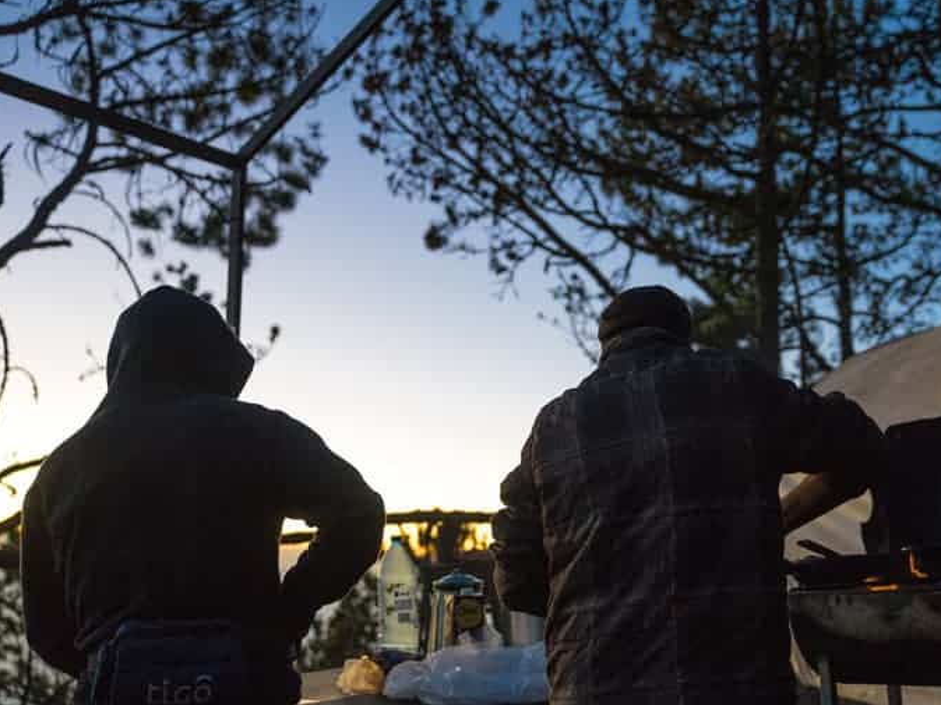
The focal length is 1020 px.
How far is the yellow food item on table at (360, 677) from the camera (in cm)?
369.5
